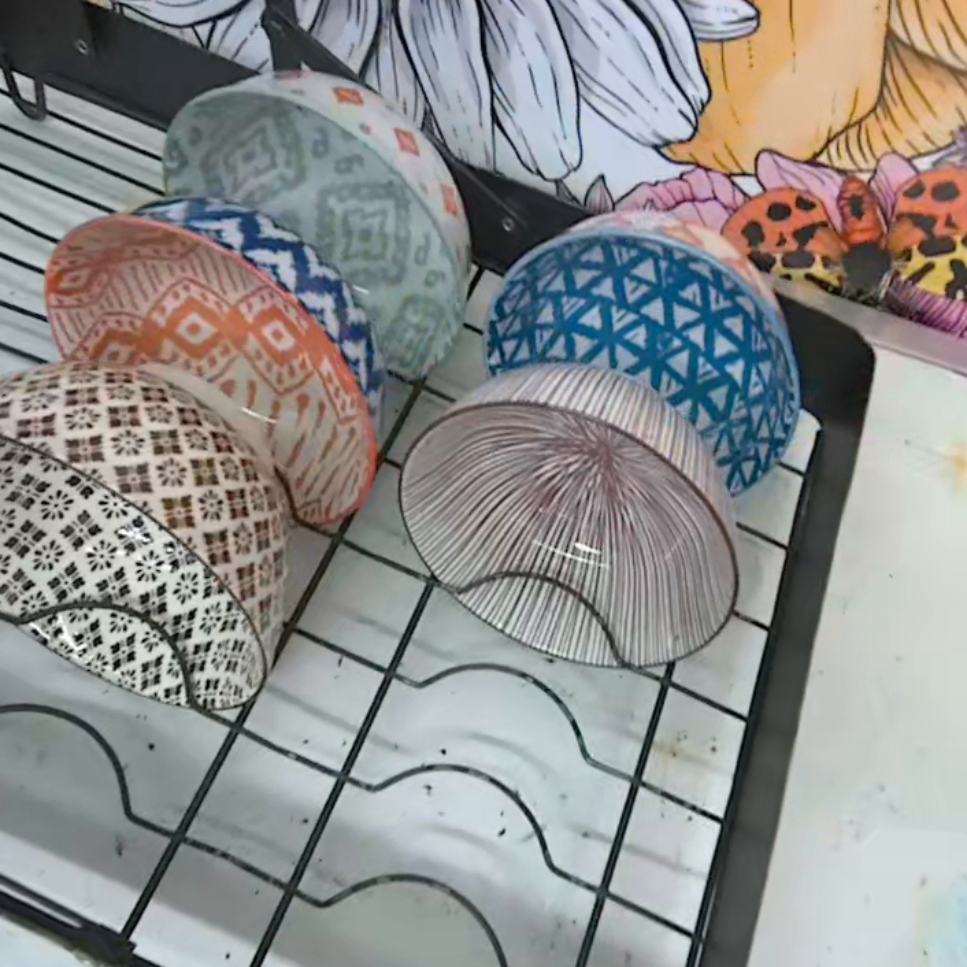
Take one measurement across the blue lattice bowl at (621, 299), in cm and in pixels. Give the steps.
Actual span ≈ 10.9 cm
Edges: (513, 268), (798, 412)
Span in pixels = √((798 - 513)² + (412 - 268)²) = 319 px
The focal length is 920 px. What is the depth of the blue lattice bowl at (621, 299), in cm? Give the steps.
Depth = focal length × actual span / span in pixels = 920 × 10.9 / 319 = 31.4 cm
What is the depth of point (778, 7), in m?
0.377
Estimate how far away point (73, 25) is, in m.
0.379
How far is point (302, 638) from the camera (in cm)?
31.6
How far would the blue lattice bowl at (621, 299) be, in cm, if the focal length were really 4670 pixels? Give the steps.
Depth = focal length × actual span / span in pixels = 4670 × 10.9 / 319 = 159.6 cm
